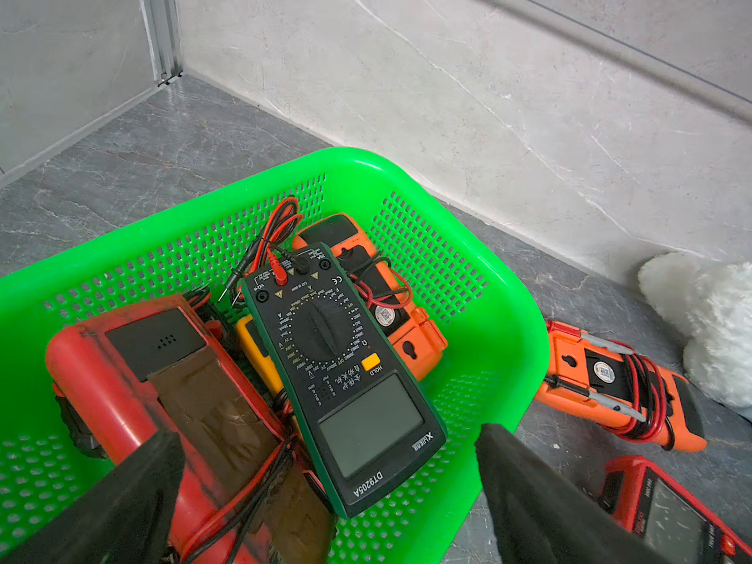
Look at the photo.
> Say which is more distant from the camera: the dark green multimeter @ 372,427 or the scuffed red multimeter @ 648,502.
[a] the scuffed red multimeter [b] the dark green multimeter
a
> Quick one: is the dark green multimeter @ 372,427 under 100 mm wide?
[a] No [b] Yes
b
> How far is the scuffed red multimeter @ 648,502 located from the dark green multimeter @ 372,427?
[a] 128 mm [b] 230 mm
b
